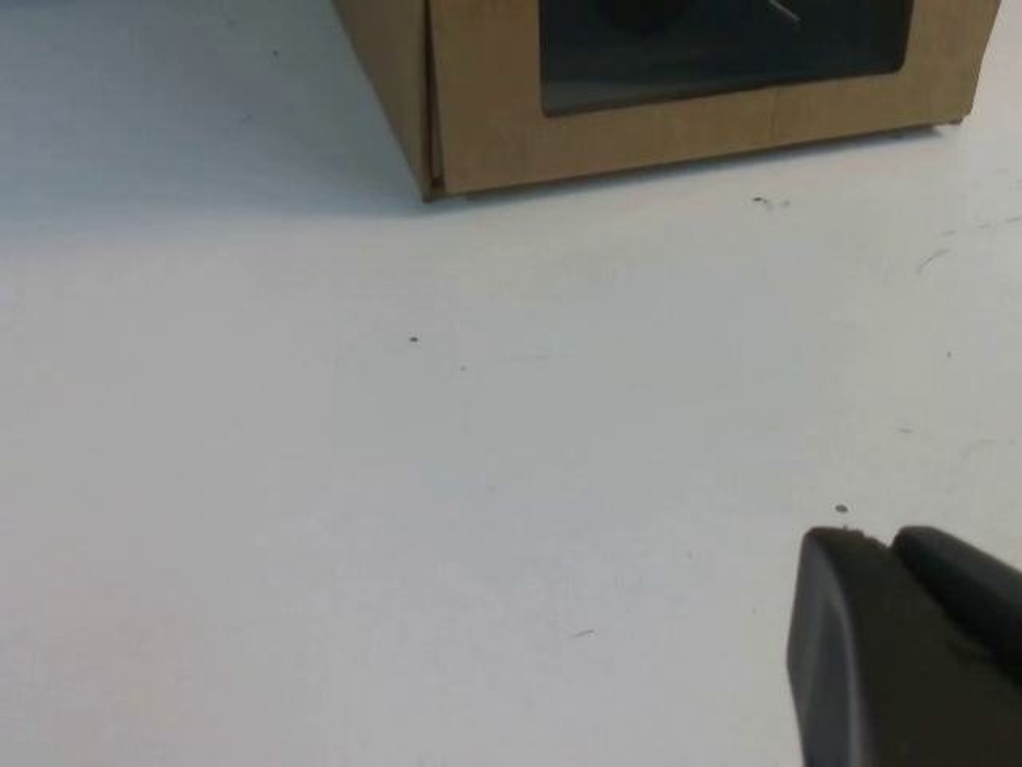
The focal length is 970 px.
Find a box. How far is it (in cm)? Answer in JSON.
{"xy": [502, 91], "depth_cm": 41.3}
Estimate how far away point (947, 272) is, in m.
0.389
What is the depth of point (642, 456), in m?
0.314
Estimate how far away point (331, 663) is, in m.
0.256
